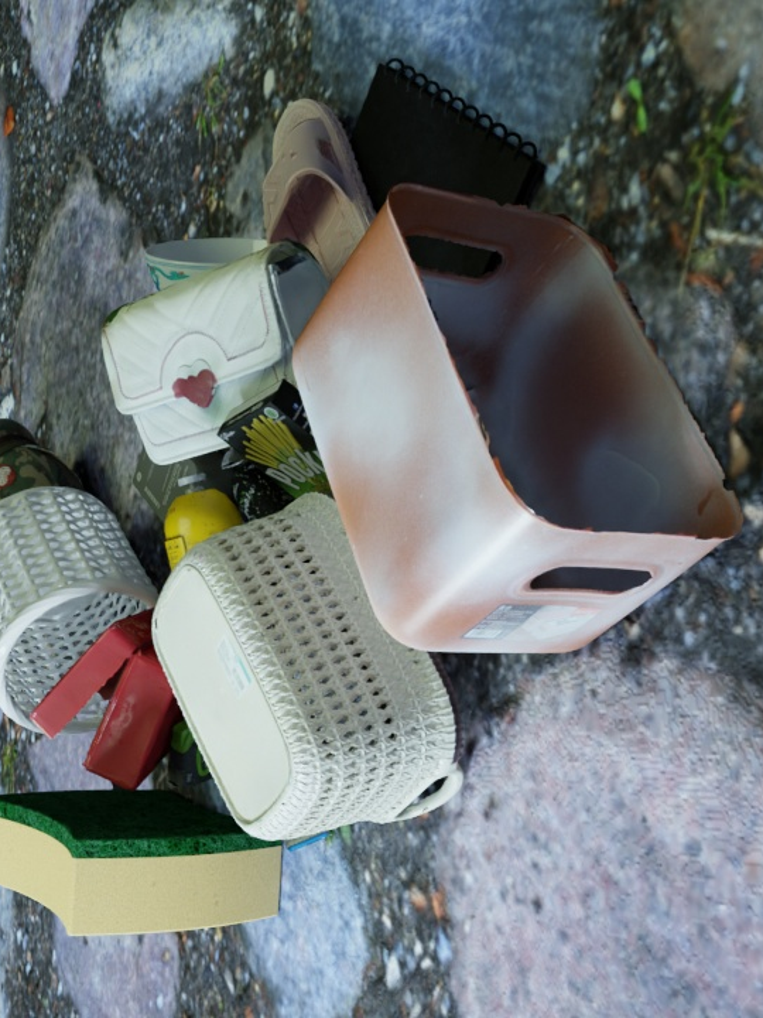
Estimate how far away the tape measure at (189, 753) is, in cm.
120.0
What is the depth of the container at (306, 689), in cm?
94.9
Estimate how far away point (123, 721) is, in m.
1.13
